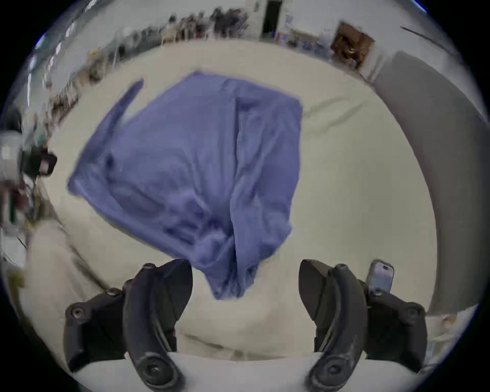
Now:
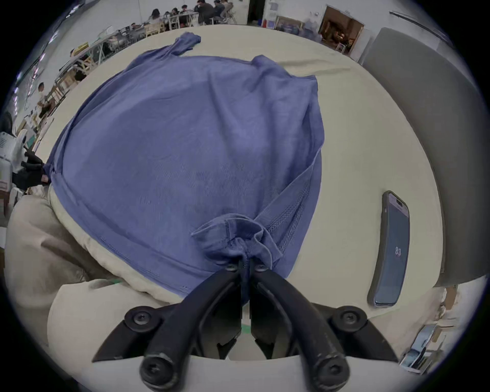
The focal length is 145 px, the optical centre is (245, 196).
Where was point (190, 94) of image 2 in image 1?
[202, 163]
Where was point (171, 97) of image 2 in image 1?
[184, 163]
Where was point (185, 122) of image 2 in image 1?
[202, 198]
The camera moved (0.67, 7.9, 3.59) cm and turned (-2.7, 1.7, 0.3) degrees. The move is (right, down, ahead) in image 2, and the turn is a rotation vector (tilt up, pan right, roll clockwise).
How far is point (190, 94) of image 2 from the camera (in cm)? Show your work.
Same point in image 1: (202, 163)
Lens distortion: too large to triangulate
Depth ≈ 15.2 cm
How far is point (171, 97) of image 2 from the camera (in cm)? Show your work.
Same point in image 1: (184, 163)
Lens distortion: too large to triangulate
Depth ≈ 14.9 cm
